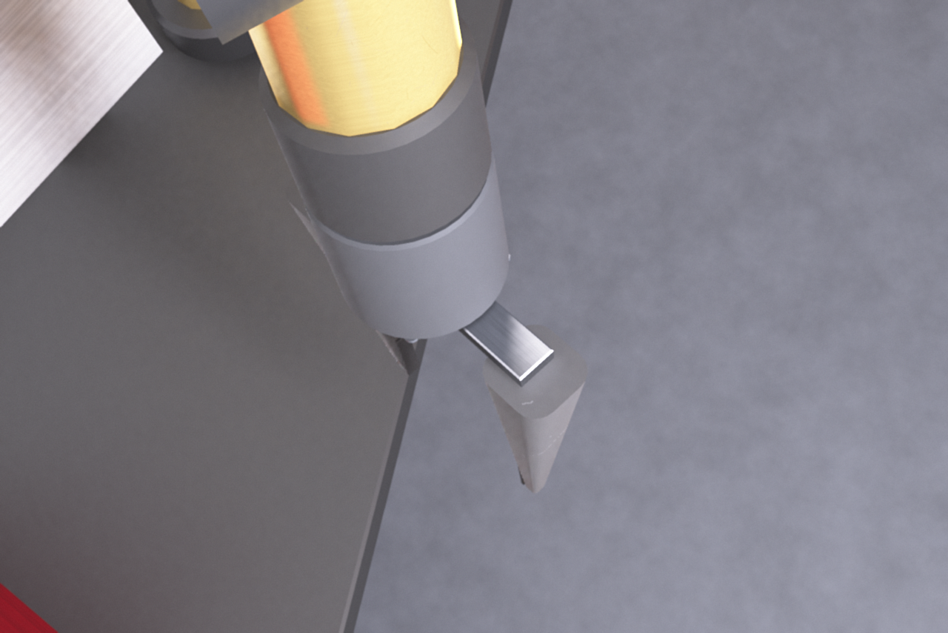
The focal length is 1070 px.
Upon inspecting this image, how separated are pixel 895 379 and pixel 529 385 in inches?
39.06

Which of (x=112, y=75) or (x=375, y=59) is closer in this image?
(x=375, y=59)

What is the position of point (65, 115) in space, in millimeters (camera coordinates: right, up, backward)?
(-250, 123, -653)

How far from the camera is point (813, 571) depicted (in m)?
1.161

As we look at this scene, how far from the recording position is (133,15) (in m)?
0.650

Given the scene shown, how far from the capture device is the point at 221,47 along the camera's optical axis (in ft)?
2.182

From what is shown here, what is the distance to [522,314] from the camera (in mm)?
1283

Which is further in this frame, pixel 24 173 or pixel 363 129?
pixel 24 173

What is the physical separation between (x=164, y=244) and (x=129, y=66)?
0.121m

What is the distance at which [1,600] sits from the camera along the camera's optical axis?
569 millimetres

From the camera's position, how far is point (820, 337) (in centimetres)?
123.9

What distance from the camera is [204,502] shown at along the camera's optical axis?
599mm

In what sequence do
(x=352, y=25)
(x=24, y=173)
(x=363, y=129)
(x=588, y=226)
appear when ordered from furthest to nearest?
(x=588, y=226) → (x=24, y=173) → (x=363, y=129) → (x=352, y=25)

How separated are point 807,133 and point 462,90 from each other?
1.142 metres

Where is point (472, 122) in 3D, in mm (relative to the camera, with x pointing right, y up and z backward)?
(0, 50, -278)

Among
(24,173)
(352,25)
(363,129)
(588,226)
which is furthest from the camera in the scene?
(588,226)

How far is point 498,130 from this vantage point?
1.361 m

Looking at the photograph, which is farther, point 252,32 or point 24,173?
point 24,173

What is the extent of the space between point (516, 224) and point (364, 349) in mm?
725

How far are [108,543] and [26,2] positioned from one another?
0.983 feet

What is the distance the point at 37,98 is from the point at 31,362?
155 mm

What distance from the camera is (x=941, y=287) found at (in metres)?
1.242

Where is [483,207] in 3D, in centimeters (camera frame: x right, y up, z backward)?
(0.3, 3.1, -30.7)
